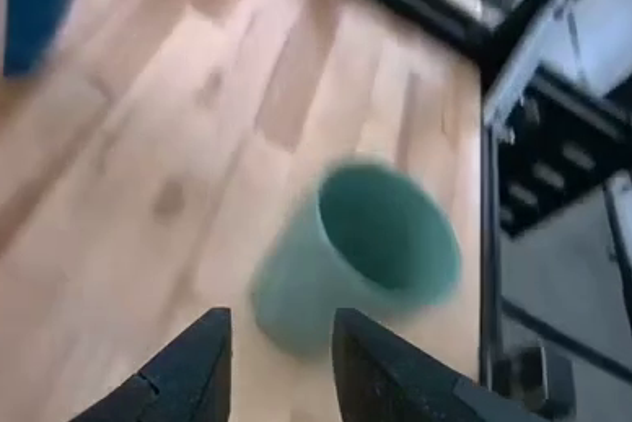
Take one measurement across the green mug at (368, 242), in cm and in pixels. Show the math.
Actual size ≈ 12.1 cm
Edges: (251, 292), (441, 211)
Size in the image = √((441 − 251)² + (292 − 211)²) = 207 px
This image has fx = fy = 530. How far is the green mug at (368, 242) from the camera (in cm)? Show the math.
Distance from the camera = focal length × actual size ÷ size in the image = 530 × 12.1 ÷ 207 = 31.0 cm
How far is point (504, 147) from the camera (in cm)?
69.0
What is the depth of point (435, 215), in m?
0.299
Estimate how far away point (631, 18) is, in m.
3.119
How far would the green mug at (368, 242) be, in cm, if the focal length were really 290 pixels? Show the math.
Distance from the camera = focal length × actual size ÷ size in the image = 290 × 12.1 ÷ 207 = 17.0 cm
